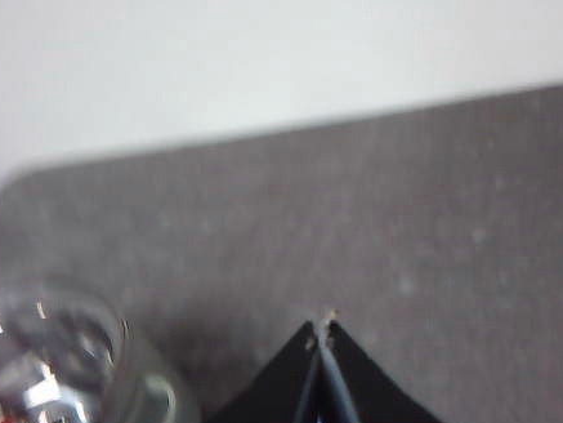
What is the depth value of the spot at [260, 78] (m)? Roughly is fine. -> 0.83
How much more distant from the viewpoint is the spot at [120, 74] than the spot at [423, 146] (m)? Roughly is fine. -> 0.21
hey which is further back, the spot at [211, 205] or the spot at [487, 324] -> spot at [211, 205]
